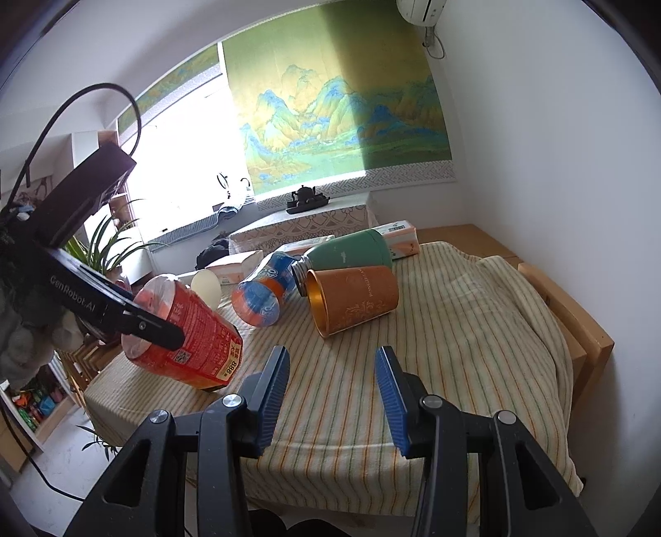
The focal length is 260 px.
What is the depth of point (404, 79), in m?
1.260
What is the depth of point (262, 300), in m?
0.302
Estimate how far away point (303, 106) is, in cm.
146.4
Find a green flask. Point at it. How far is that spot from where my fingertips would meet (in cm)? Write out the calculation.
Where the fingertips would meet: pixel (333, 356), depth ≈ 12.9 cm
Green flask: pixel (361, 248), depth ≈ 32.0 cm
Forward = object depth - fingertip depth = 32.0 - 12.9 = 19.1 cm
Right of the fingertips ≈ 3.7 cm
Down from the fingertips ≈ -8.4 cm
Distance = √(forward² + right² + down²) = √(19.1² + 3.7² + (-8.4)²) = 21.2 cm
